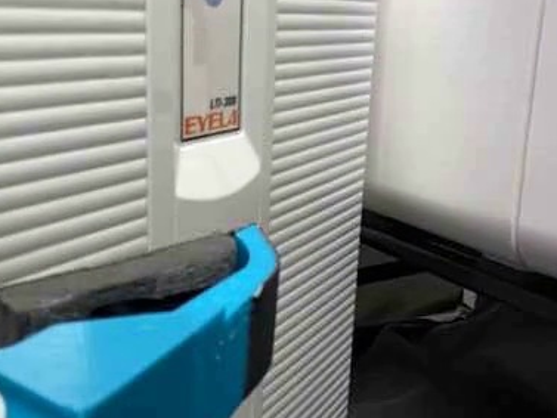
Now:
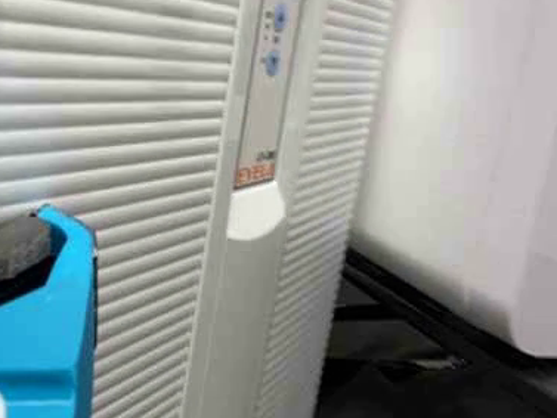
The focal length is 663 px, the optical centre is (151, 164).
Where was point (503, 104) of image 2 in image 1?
[529, 14]
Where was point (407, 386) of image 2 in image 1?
[427, 344]
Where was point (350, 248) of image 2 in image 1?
[364, 207]
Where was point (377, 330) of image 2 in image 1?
[384, 289]
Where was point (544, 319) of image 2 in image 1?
out of view
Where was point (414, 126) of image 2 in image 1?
[422, 58]
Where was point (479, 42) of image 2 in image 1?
out of view
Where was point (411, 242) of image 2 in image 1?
[435, 188]
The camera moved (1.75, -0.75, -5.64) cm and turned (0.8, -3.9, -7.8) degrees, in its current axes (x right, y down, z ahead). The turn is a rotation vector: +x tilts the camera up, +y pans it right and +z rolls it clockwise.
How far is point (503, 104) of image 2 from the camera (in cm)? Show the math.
Same point in image 1: (529, 14)
Lens distortion: small
Without the rotation = (529, 14) rotated by (-0.8, 3.9, 7.8) degrees = (607, 75)
Shift in x = 607 − 503 = 104 px
Pixels from centre = 607 − 151 = 456 px
Depth = (focal length × move right − pixels from centre × move ahead) / shift = (663 × 1.75 − 456 × (-5.64)) / 104 = (1160.25 − (-2571.84)) / 104 = 3732.09 / 104 = 35.9 cm
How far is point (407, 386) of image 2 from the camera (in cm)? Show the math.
Same point in image 1: (427, 344)
Lens distortion: small
Without the rotation = (427, 344) rotated by (-0.8, 3.9, 7.8) degrees = (454, 400)
Shift in x = 454 − 407 = 47 px
Pixels from centre = 454 − 151 = 303 px
Depth = (focal length × move right − pixels from centre × move ahead) / shift = (663 × 1.75 − 303 × (-5.64)) / 47 = (1160.25 − (-1708.92)) / 47 = 2869.17 / 47 = 61.0 cm
